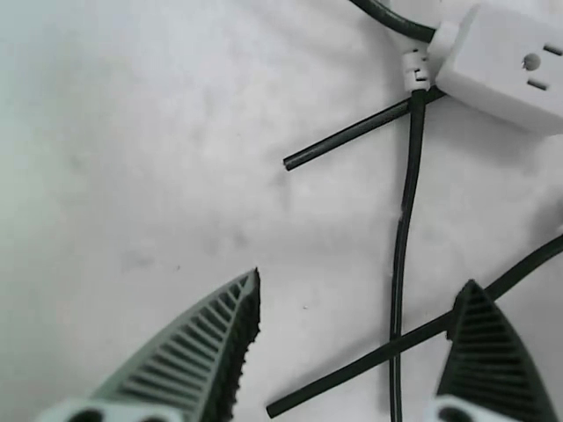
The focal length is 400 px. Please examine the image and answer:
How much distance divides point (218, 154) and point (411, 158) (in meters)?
0.070

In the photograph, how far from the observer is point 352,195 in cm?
14.6

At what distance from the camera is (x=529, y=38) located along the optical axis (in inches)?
4.67

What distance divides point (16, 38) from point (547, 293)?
0.221 m

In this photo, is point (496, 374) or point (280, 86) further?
point (280, 86)

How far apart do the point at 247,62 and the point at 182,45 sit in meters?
0.026

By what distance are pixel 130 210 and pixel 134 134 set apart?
2.9 centimetres

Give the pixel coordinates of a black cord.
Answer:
(404, 246)

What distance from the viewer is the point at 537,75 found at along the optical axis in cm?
12.0

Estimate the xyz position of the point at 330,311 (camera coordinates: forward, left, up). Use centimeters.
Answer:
(15.0, -2.2, -3.9)

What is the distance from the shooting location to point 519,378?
0.084 m

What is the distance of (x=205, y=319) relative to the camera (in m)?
0.103

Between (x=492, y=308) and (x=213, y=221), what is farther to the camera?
(x=213, y=221)

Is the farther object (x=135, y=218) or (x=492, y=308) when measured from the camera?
(x=135, y=218)

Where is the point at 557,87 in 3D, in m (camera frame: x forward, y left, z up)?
(0.120, -0.085, 0.036)

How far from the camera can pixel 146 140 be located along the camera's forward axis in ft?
0.505

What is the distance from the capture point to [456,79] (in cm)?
12.5

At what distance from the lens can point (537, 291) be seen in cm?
14.2
